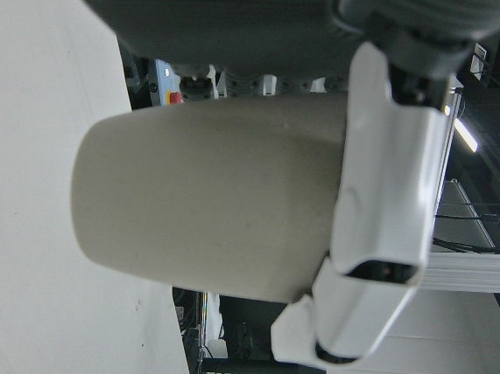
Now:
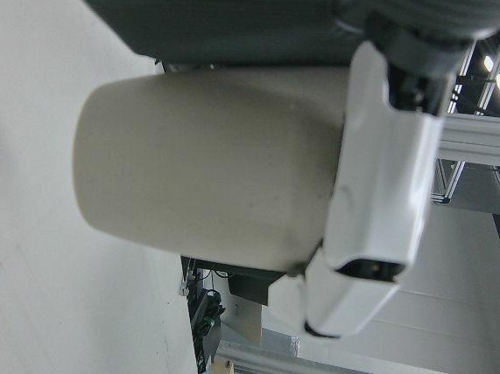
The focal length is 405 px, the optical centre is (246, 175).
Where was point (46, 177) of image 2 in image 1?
[91, 369]
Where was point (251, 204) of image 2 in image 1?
moved
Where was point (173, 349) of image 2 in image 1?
out of view
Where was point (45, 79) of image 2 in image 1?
[87, 294]
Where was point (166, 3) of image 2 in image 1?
on the gripper
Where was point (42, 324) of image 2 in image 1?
out of view
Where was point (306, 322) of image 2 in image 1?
on the gripper
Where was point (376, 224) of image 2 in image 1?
moved
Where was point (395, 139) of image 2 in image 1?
moved
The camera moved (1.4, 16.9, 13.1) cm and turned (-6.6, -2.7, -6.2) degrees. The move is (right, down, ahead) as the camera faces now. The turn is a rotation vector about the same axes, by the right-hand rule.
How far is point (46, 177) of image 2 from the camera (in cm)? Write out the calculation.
In image 1: (91, 369)
Lens distortion: small
Without the rotation = (91, 369) rotated by (6.6, 2.7, 6.2) degrees = (102, 296)
Disparity in y = 296 - 177 = 119 px
Pixels from centre = 296 - 175 = 121 px
Depth = (focal length · move down - pixels from centre · move ahead) / disparity = (405 · 16.9 - 121 · 13.1) / 119 = (6844.5 - 1585.1) / 119 = 5259.4 / 119 = 44.2 cm
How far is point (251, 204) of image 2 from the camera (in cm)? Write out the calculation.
In image 1: it moved, so can't triangulate
Depth ≈ 10.5 cm
